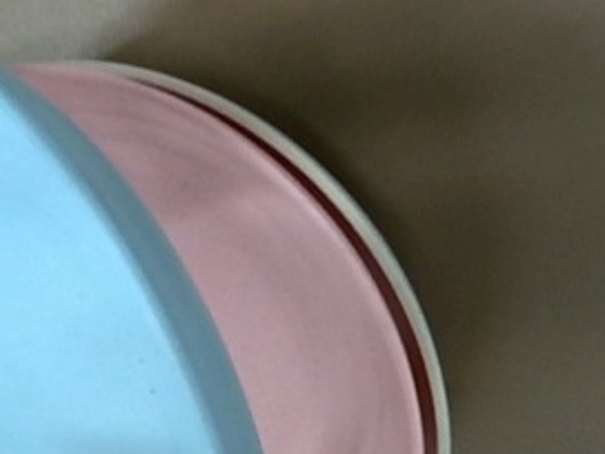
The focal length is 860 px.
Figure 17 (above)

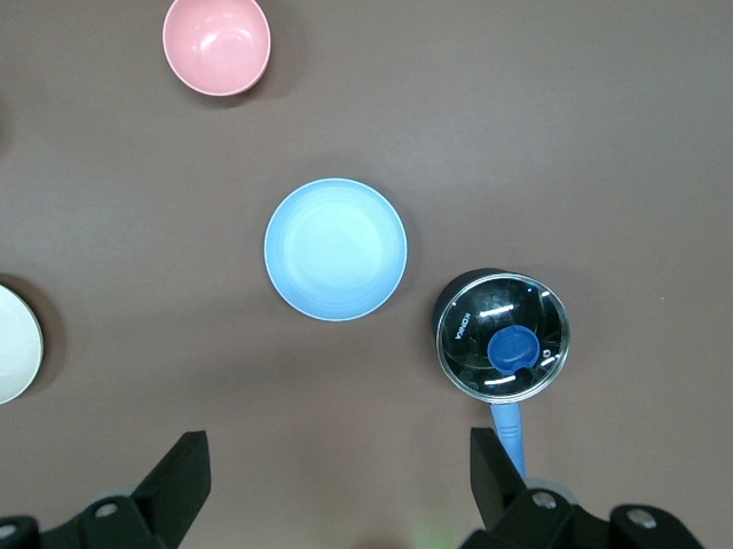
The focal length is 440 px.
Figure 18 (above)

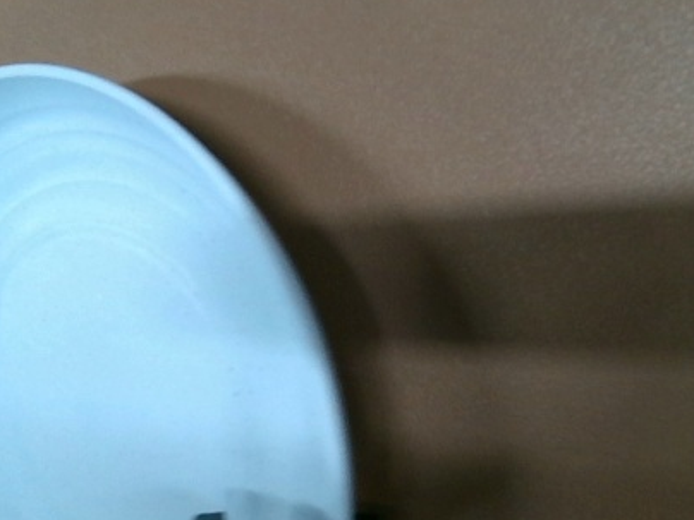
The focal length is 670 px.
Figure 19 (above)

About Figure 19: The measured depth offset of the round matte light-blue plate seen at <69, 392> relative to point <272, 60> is 3.1 centimetres.
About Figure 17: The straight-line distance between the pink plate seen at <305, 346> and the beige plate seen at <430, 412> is 3.9 centimetres.
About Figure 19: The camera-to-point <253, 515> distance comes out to 16.5 centimetres.
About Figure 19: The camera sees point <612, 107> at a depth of 13.0 centimetres.
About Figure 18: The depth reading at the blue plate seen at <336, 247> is 64.4 centimetres.
